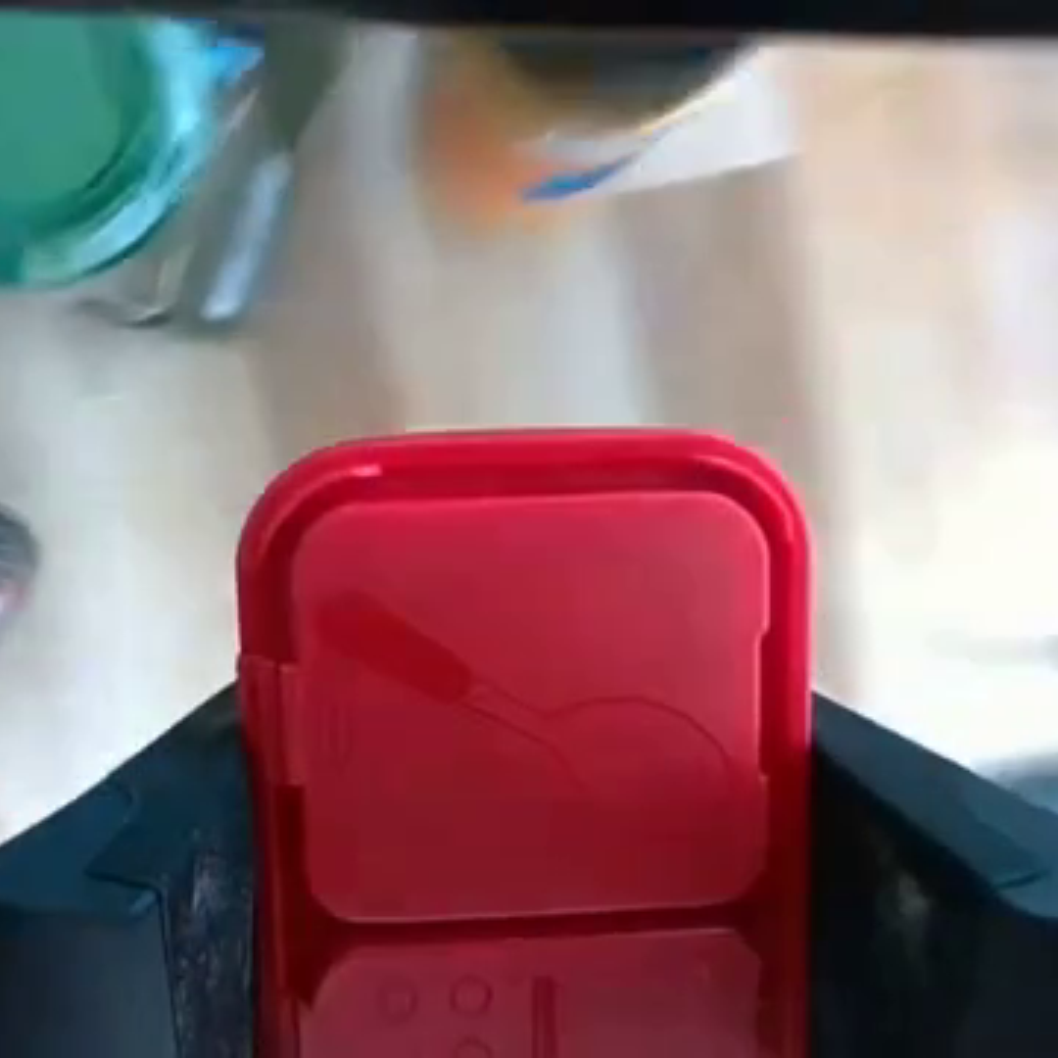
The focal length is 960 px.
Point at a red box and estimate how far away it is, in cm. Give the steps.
Pixel: (527, 692)
Endpoints: (245, 743), (809, 743)
Apparent size = 809 - 245 = 564 px
Real size: about 4.7 cm
Depth = focal length * real size / apparent size = 960 * 4.7 / 564 = 8.0 cm
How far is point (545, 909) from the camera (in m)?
0.078
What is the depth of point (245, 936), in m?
0.076
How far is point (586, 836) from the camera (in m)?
0.078
